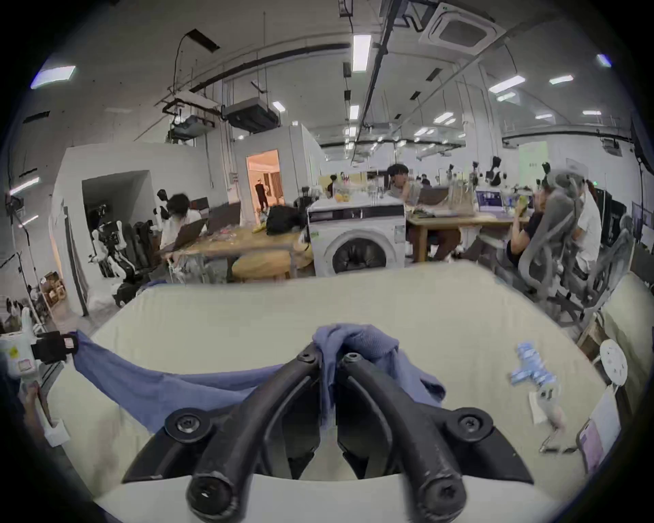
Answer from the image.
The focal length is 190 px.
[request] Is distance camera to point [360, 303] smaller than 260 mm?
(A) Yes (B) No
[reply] (B) No
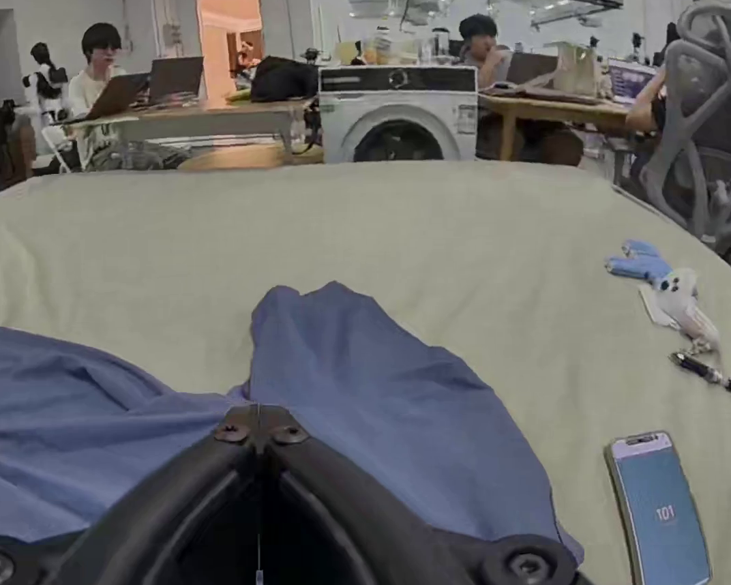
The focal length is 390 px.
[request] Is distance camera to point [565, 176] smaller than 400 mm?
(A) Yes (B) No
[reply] (B) No
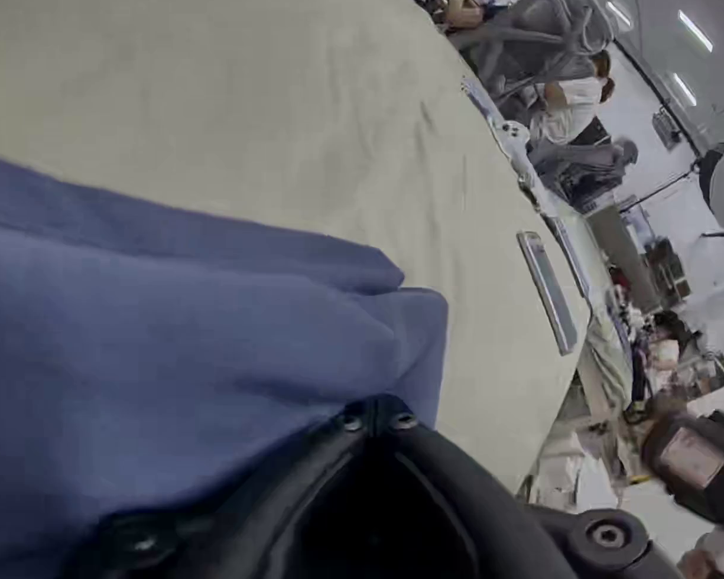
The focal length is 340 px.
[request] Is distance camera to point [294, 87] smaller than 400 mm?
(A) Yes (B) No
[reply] (A) Yes
